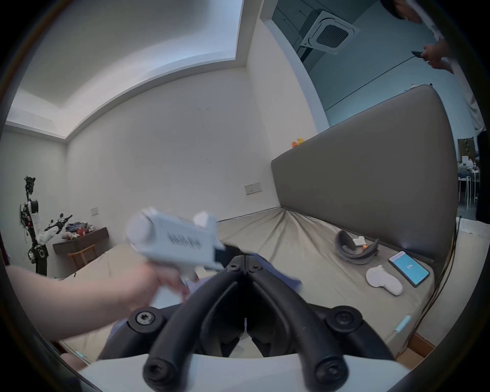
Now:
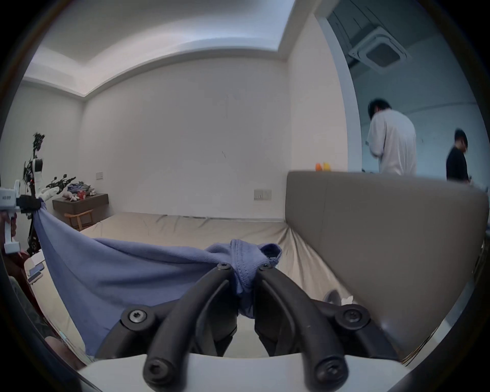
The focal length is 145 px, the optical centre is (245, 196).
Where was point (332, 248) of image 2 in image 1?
[328, 204]
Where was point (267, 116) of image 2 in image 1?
[238, 117]
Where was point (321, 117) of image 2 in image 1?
[284, 101]
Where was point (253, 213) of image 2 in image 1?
[249, 208]
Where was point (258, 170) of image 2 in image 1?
[243, 167]
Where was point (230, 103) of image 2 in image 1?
[203, 114]
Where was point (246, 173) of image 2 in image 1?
[232, 172]
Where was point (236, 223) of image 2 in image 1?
[236, 220]
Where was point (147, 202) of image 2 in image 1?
hidden
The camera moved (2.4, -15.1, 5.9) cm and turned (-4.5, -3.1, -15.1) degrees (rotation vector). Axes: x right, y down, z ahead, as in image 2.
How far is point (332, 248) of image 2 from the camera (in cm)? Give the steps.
Same point in image 1: (328, 204)
Lens distortion: too large to triangulate
Estimated depth ≈ 62.3 cm
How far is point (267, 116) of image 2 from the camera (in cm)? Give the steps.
Same point in image 1: (238, 117)
Lens distortion: too large to triangulate
Estimated depth ≈ 132.2 cm
